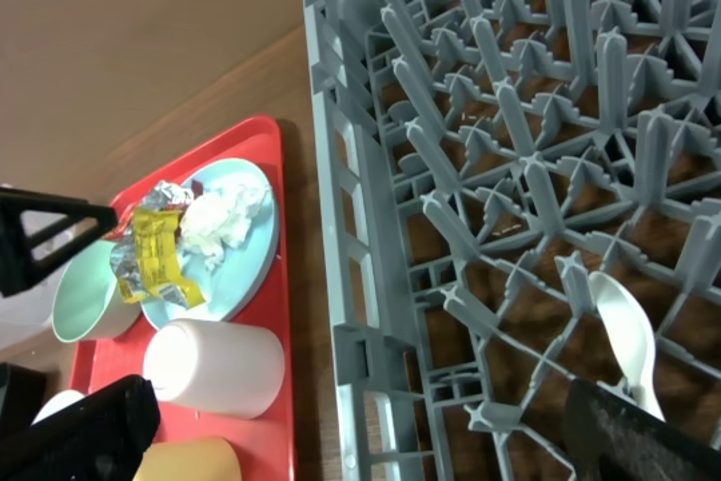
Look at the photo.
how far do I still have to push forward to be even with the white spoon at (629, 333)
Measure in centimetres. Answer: 9.6 cm
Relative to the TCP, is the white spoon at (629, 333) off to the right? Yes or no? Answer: yes
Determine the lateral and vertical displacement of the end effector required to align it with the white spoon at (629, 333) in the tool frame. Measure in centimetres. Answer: right by 12.8 cm, down by 5.4 cm
